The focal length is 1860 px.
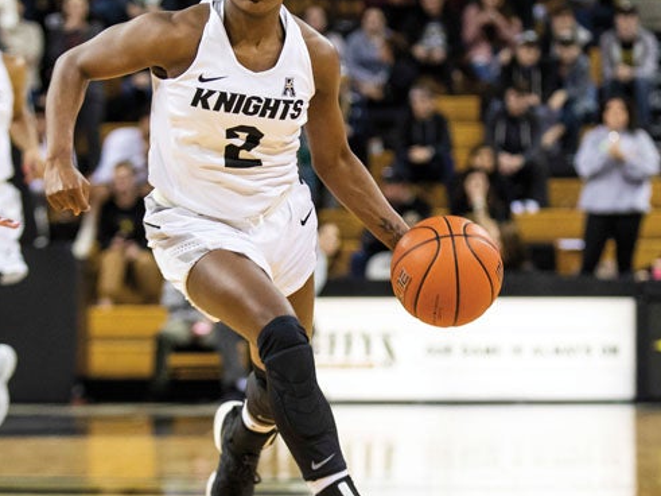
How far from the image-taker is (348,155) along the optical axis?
573cm

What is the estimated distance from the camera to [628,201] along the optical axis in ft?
46.8

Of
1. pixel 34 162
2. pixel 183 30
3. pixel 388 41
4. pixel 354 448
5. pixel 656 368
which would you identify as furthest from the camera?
pixel 388 41

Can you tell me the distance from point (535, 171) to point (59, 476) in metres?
7.23

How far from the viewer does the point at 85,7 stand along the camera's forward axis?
1476 cm

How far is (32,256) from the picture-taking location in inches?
514

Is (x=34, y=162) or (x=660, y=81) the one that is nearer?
(x=34, y=162)

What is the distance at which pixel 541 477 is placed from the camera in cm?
844

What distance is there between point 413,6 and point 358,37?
122cm

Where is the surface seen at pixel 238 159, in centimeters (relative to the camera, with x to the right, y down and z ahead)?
(-27, -26, 555)

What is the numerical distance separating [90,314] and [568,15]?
5116mm

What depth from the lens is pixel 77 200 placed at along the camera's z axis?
4.96m

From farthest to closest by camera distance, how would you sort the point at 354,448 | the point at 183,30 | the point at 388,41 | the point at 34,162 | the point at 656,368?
the point at 388,41
the point at 656,368
the point at 354,448
the point at 34,162
the point at 183,30

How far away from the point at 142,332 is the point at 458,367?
2347 millimetres

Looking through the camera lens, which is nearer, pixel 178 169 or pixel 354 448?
pixel 178 169

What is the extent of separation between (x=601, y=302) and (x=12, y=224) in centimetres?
846

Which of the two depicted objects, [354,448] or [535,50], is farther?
[535,50]

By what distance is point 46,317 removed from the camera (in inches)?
522

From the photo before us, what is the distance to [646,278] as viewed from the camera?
44.6 feet

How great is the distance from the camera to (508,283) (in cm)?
1348

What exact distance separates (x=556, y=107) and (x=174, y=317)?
393 cm

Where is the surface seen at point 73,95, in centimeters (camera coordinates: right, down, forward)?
(-74, -44, 537)

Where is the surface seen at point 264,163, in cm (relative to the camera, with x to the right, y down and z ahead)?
(-20, -25, 559)
